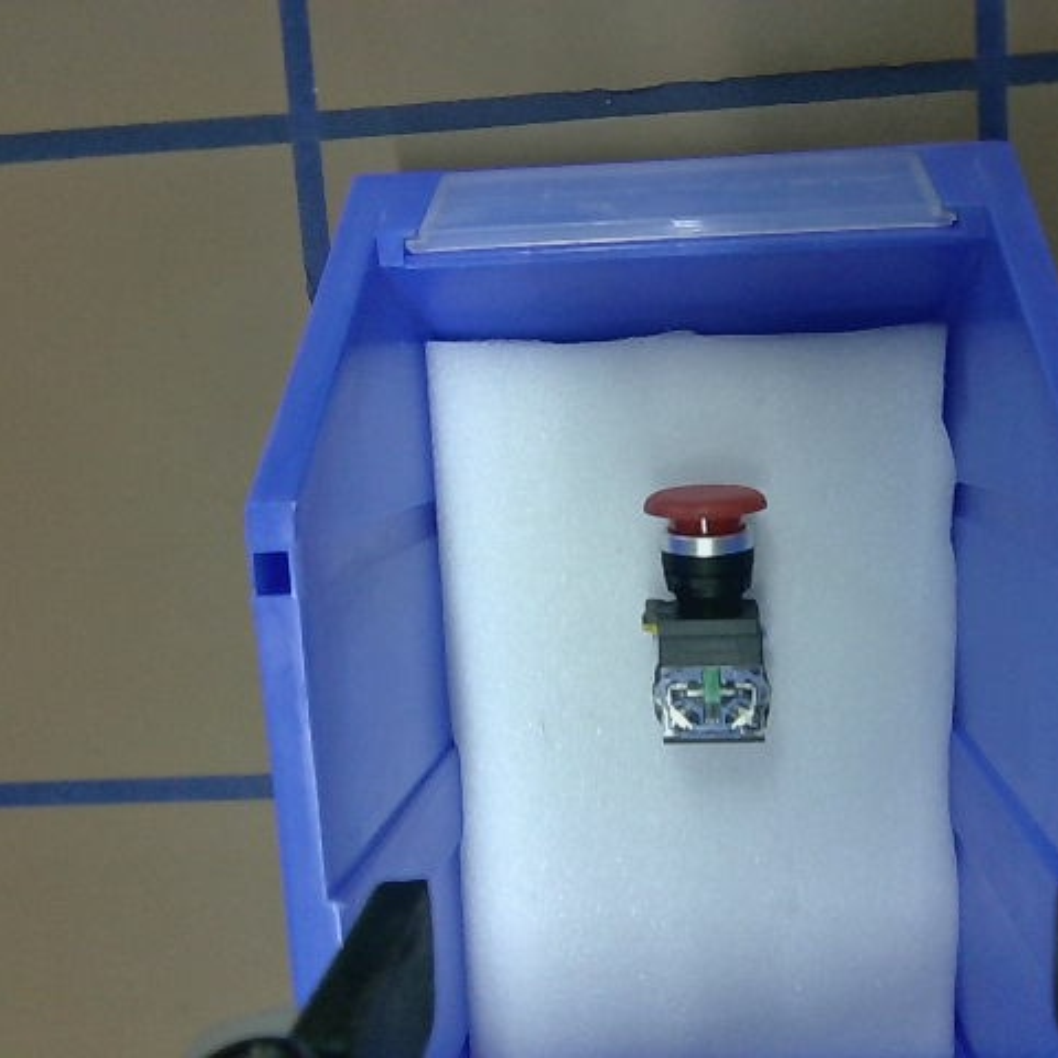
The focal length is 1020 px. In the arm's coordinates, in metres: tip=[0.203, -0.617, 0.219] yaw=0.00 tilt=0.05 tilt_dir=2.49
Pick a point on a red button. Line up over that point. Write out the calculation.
Red button: at (706, 618)
Spot straight below the gripper: (736, 677)
Error right in the image ~ -0.009 m
Error up in the image ~ 0.018 m
Image right, in the arm's axes = (cos(yaw), sin(yaw)) = (cos(0.00), sin(0.00)) = (1.000, 0.000)
Image up, in the arm's axes = (-sin(yaw), cos(yaw)) = (0.000, 1.000)
Move = error right * image right + error up * image up = -0.009 * (1.000, 0.000) + 0.018 * (0.000, 1.000) = (-0.009, 0.018) m
Goal = tip + move = (0.203, -0.617) + (-0.009, 0.018) = (0.194, -0.599) m
Distance to move = sqrt((-0.009)**2 + 0.018**2) = 0.02012 m
Lined up before the move (within 0.02 m)? 0.02012 >= 0.02, so no
